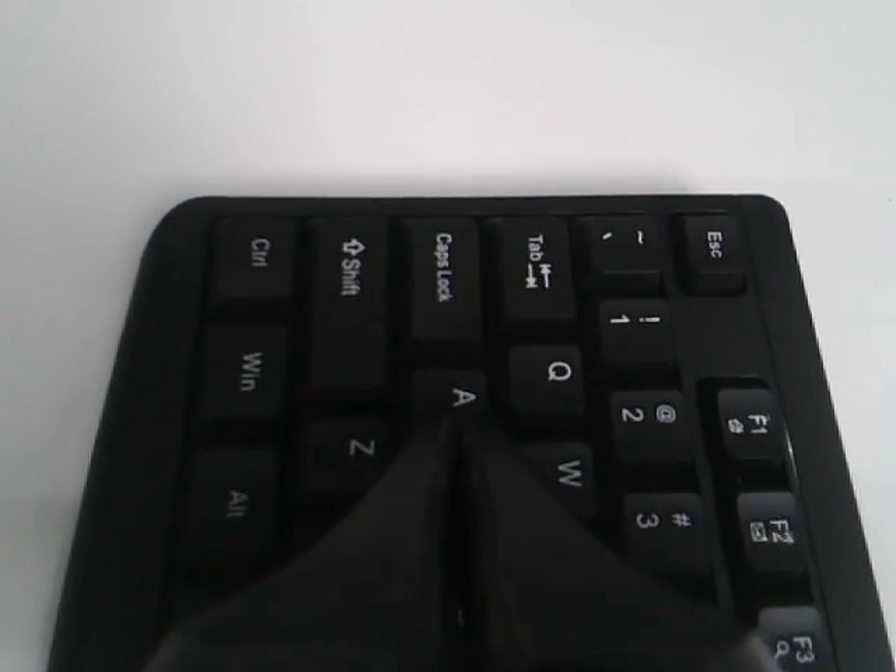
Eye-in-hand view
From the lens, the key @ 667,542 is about 12 centimeters away.
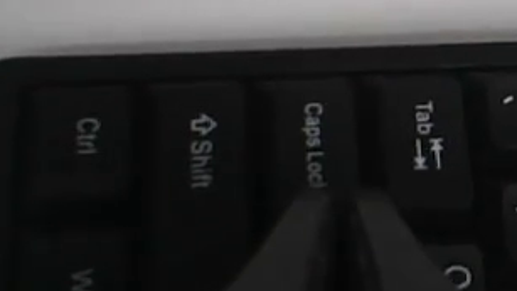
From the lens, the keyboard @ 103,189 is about 13 centimeters away.
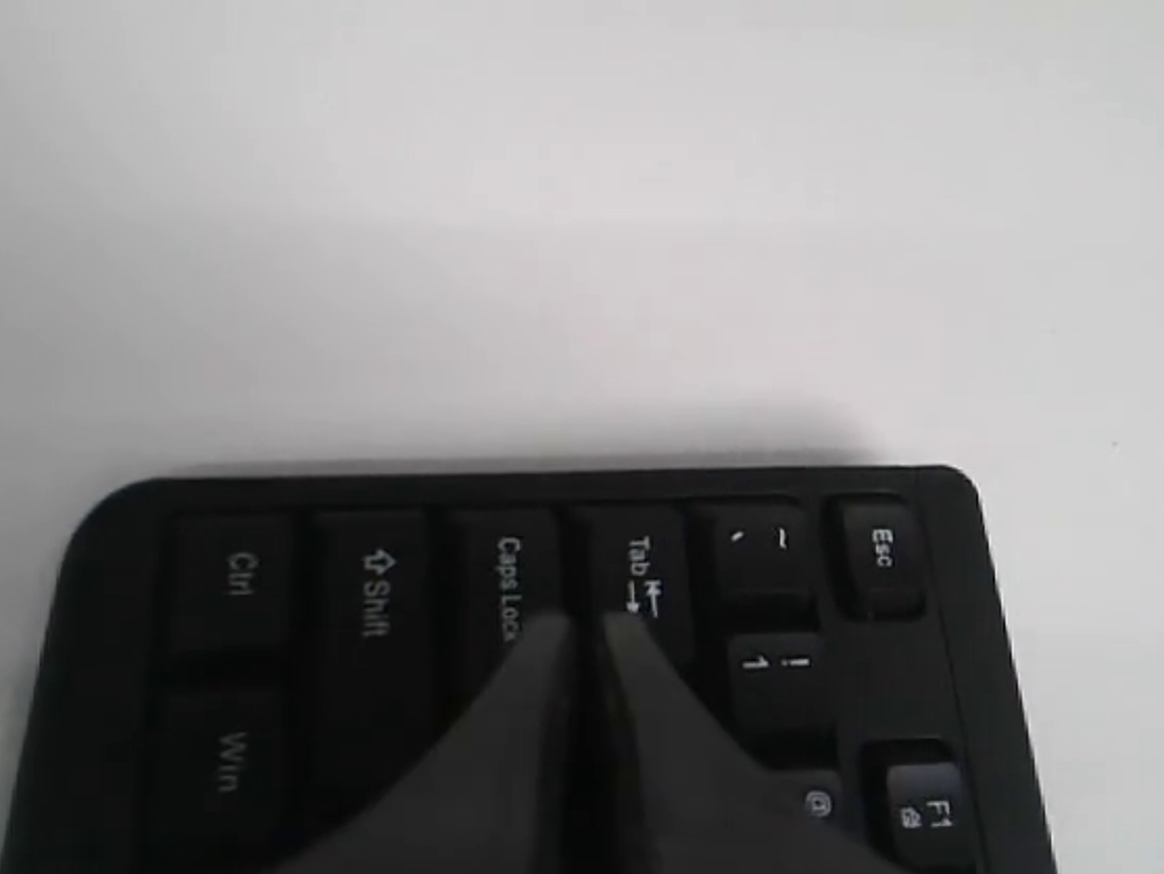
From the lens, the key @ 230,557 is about 15 centimeters away.
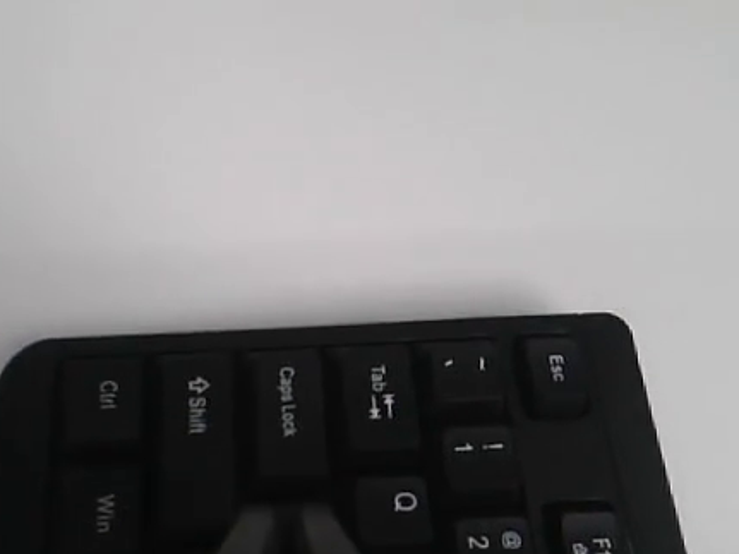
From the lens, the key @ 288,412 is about 17 centimeters away.
